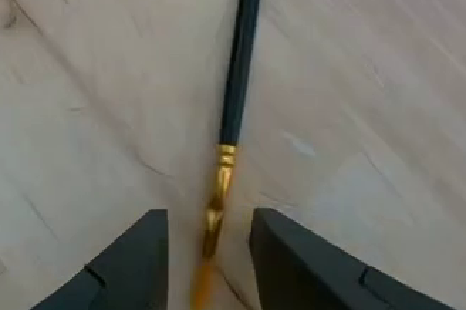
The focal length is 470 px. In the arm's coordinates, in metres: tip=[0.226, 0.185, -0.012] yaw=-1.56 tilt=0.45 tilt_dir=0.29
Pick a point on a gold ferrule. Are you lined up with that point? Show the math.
Gold ferrule: at (228, 150)
Going straight down, the gripper lands at: (223, 233)
Gap right in the image: about 0.001 m
Gap up in the image: about 0.020 m
Image right, in the arm's axes = (cos(yaw), sin(yaw)) = (cos(-1.56), sin(-1.56)) = (0.011, -1.000)
Image up, in the arm's axes = (-sin(yaw), cos(yaw)) = (1.000, 0.011)
Move = gap right * image right + gap up * image up = 0.001 * (0.011, -1.000) + 0.020 * (1.000, 0.011) = (0.020, -0.001) m
New position = tip + move = (0.226, 0.185) + (0.020, -0.001) = (0.246, 0.184) m
Distance to move = sqrt(0.020^2 + (-0.001)^2) = 0.02002 m
Lined up (within 0.02 m)? 0.02002 >= 0.02, so no
